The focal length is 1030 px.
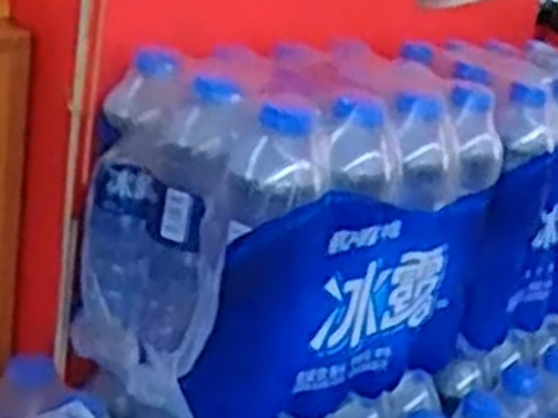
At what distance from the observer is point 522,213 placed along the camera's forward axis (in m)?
0.796

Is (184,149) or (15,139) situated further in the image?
(15,139)

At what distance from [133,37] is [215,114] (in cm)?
14.2

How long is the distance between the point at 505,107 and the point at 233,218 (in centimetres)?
27.1

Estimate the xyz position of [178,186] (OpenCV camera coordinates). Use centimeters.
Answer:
(-6.3, -1.5, 67.1)

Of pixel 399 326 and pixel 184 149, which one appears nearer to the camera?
pixel 184 149

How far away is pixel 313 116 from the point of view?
630 mm

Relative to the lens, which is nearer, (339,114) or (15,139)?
(339,114)

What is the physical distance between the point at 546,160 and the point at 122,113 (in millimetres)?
328

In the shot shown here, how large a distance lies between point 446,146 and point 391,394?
224mm

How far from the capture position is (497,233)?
0.788 metres

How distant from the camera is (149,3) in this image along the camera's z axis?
749 millimetres

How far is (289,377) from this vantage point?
0.687 m

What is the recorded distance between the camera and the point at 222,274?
0.638m

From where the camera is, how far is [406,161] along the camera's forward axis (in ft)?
2.294

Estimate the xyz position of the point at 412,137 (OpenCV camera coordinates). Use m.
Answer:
(0.094, -0.050, 0.715)

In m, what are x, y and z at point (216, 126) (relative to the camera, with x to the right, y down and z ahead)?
(-0.039, -0.052, 0.656)

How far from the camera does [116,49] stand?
29.58 inches

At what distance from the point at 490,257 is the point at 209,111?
27.5 centimetres

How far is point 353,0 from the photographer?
2.837 ft

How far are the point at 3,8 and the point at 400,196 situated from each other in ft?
1.046
